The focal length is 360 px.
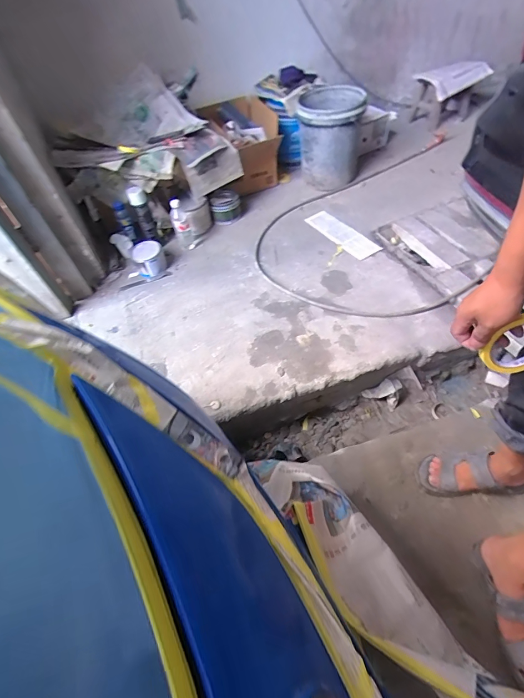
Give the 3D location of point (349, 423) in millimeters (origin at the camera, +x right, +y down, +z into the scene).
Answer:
(315, 267, 1276)

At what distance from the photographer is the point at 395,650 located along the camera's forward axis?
1.423 feet

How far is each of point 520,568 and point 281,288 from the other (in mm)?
1118

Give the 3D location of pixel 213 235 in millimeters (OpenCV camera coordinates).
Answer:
(-240, -567, 1781)

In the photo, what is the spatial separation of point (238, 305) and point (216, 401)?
0.456m

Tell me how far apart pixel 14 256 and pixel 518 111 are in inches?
64.10

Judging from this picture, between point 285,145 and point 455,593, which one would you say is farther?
point 285,145

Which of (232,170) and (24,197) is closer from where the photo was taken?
(24,197)

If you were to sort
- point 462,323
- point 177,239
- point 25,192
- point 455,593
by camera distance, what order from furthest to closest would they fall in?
point 177,239 > point 25,192 > point 455,593 > point 462,323

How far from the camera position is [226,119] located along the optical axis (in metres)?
2.102

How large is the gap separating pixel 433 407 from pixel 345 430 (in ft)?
1.072

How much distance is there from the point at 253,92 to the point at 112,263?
1.649m

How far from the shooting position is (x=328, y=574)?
1.647 ft

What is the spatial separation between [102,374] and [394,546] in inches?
30.55

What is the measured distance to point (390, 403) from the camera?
127.3cm

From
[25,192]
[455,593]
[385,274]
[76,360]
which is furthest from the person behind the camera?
[385,274]

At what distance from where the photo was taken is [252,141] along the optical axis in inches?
73.83

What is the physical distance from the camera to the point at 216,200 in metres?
1.801

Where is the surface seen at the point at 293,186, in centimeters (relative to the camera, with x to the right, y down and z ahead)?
(19.4, -99.0, 216.5)

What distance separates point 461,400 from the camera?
4.246 feet

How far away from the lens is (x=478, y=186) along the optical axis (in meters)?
1.173

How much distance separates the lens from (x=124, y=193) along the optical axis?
1.582 meters

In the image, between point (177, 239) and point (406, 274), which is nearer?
point (406, 274)
